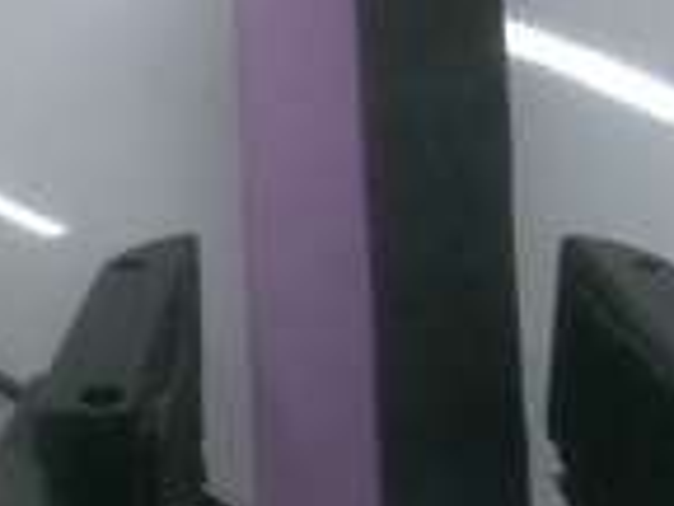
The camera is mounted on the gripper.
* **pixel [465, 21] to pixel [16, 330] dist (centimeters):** 9
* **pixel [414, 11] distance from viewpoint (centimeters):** 10
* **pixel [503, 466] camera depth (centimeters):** 10
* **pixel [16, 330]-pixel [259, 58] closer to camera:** pixel [259, 58]
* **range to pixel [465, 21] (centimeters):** 10
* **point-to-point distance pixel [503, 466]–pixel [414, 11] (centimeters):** 4
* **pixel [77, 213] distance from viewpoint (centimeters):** 15
